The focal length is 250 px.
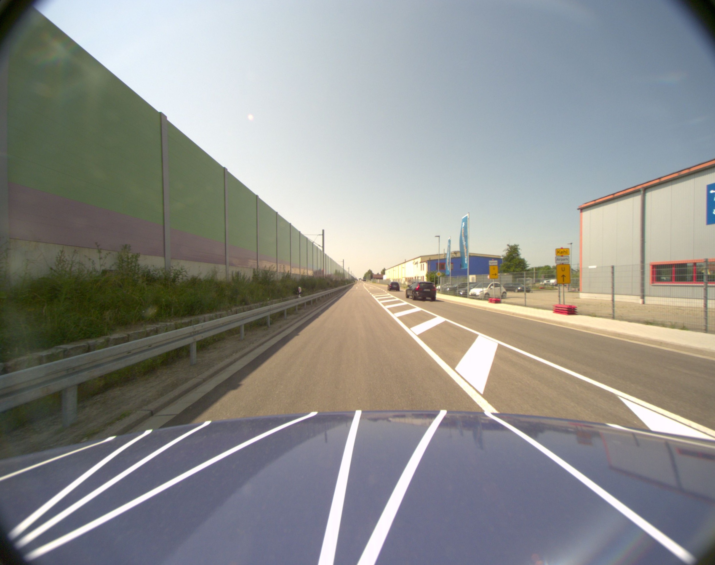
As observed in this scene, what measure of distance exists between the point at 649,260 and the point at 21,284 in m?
26.6

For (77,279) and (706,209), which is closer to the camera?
(77,279)

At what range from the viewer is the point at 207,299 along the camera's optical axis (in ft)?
27.1

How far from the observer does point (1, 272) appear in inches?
172

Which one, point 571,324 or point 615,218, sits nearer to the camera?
point 571,324

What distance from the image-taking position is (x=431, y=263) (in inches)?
2349

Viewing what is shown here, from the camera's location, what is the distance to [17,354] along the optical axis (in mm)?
3649

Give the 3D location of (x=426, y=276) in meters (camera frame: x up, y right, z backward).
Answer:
(2.21, 15.92, -59.01)

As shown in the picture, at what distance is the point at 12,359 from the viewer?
141 inches

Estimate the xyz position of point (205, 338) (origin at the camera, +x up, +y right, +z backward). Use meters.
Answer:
(-1.06, -3.11, -5.08)

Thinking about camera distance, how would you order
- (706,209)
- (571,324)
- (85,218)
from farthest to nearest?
(706,209) → (571,324) → (85,218)

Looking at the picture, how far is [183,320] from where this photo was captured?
715 cm

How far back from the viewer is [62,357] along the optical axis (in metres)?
3.96

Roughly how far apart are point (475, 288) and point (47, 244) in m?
24.5

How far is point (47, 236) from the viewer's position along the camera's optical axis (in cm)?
504

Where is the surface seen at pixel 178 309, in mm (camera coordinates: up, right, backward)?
(-689, -5054, -7035)

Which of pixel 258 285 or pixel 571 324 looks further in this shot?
pixel 258 285

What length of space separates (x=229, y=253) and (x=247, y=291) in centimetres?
204

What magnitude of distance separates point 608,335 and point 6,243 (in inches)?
566

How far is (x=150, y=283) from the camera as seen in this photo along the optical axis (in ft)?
24.2

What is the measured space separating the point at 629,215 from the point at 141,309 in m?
25.9

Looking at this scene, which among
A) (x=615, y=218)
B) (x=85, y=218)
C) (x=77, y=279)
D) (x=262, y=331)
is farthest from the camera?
(x=615, y=218)

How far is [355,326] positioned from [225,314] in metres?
4.54
